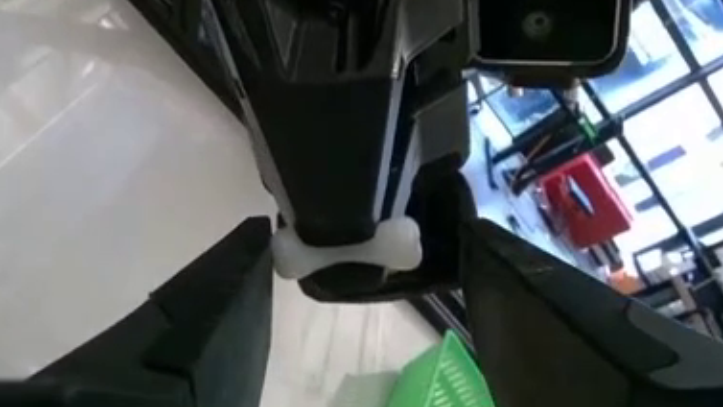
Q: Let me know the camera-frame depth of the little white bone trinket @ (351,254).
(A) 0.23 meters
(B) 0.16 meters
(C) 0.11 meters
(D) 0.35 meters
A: C
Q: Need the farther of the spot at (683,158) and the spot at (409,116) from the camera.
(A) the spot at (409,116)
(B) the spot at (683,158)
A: B
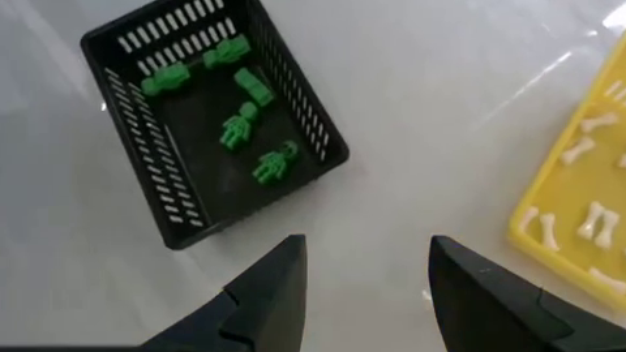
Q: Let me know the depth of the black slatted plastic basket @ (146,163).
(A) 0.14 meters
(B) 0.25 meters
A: B
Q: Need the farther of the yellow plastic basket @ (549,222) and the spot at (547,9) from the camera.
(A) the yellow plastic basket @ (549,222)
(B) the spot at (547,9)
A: B
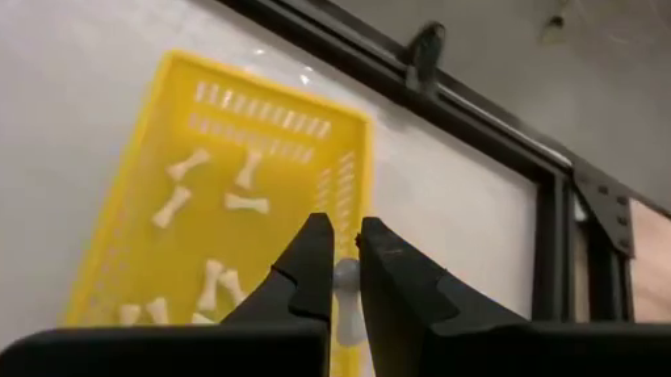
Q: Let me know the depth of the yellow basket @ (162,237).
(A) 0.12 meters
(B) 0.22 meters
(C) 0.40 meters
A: B
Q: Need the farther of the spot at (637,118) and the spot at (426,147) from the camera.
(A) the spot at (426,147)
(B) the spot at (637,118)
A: B
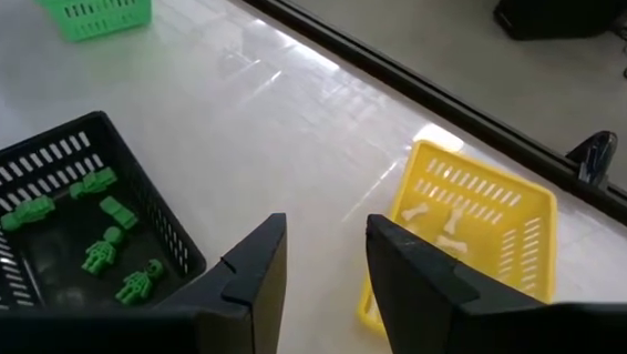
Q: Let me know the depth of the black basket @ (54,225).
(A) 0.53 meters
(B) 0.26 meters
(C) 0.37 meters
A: B
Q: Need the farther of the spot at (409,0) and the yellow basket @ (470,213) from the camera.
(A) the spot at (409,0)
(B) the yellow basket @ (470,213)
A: A
